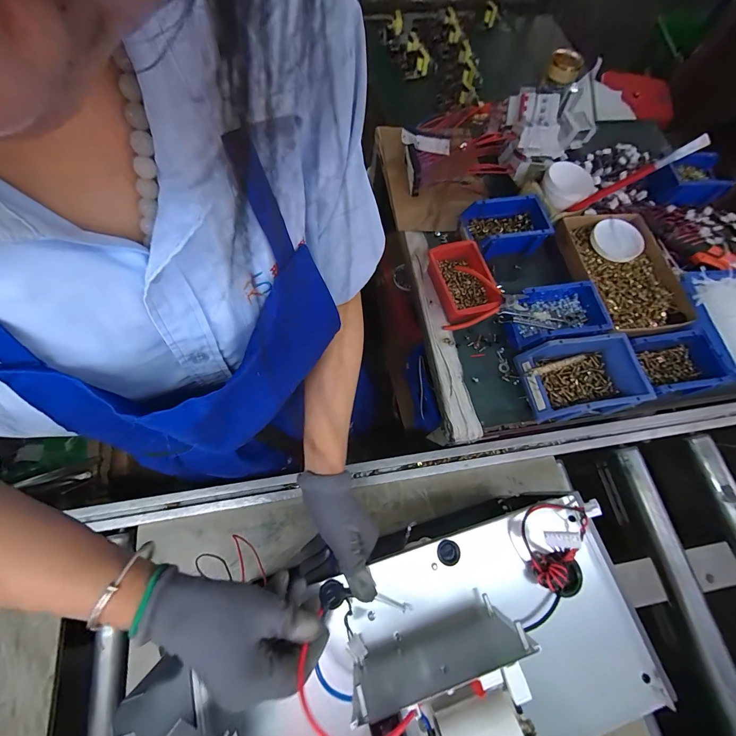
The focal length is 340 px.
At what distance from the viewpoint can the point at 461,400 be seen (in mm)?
593

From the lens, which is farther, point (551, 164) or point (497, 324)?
point (551, 164)

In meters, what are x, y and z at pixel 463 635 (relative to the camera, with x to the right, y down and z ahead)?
(0.097, 0.271, 0.340)

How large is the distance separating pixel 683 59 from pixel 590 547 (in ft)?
8.36

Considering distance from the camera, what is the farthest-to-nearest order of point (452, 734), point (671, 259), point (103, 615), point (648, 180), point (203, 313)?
1. point (648, 180)
2. point (671, 259)
3. point (452, 734)
4. point (103, 615)
5. point (203, 313)

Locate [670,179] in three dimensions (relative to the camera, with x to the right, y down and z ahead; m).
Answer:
(0.693, -0.431, 0.770)

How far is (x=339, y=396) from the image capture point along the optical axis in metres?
0.40

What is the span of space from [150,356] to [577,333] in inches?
25.63

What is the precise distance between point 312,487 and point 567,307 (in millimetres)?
576

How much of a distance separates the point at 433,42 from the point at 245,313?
1.34 metres

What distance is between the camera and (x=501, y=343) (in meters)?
0.64

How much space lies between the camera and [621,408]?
58.6cm

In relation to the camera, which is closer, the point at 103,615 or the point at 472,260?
the point at 103,615

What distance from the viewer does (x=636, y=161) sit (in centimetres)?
83.2

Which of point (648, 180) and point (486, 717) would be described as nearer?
point (486, 717)

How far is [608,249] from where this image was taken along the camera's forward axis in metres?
0.68

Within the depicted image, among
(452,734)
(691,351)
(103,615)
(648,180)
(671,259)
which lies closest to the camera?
(103,615)

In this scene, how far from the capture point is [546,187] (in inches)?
27.29

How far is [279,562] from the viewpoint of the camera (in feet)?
1.68

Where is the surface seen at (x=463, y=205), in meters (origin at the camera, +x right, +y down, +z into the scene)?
(0.251, -0.427, 0.884)

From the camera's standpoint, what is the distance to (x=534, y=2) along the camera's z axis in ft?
3.98

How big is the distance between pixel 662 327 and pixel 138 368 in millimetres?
805

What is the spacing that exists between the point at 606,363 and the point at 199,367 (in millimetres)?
651
